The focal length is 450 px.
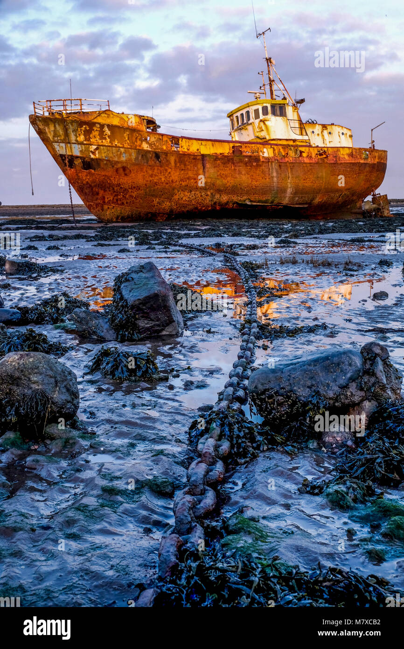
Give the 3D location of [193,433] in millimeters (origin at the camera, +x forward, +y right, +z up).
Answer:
(3250, -59, -790)

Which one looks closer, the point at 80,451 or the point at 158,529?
the point at 158,529

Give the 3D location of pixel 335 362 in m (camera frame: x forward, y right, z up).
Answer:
(3.41, 1.02, -0.29)

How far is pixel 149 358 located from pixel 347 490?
8.28 feet

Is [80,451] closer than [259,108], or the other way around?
[80,451]

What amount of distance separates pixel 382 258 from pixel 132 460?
34.8 ft

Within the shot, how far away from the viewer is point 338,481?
2.59 metres

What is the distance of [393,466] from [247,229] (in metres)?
20.6

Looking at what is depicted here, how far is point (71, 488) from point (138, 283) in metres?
3.77

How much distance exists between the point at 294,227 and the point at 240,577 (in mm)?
23411

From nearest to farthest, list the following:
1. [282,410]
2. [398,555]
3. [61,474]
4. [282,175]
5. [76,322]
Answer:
1. [398,555]
2. [61,474]
3. [282,410]
4. [76,322]
5. [282,175]

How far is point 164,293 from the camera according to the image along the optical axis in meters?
5.81

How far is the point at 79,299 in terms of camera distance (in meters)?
7.89

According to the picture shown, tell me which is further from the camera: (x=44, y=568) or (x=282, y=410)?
(x=282, y=410)

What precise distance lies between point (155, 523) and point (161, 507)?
0.14 meters

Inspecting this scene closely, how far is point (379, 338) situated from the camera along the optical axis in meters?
5.25

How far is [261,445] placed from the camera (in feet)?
10.2

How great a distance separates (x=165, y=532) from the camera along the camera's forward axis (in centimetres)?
222

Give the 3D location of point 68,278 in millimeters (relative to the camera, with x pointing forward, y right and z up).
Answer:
(10055, -3001, 1035)

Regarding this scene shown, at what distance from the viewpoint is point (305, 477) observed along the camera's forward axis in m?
2.71

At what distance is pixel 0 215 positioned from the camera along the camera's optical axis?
45156 mm

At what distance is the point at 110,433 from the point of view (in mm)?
3285
